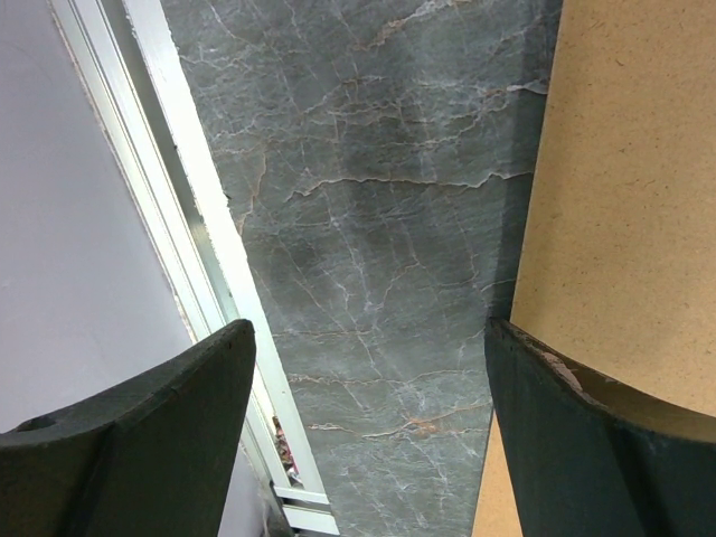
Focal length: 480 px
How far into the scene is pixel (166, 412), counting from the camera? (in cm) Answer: 8.6 cm.
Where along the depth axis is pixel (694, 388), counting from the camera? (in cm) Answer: 13.6 cm.
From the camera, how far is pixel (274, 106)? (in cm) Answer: 13.2 cm.
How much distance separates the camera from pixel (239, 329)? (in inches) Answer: 5.3 in.
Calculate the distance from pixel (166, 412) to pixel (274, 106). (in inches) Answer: 3.3 in.
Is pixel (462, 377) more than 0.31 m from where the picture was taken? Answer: No.
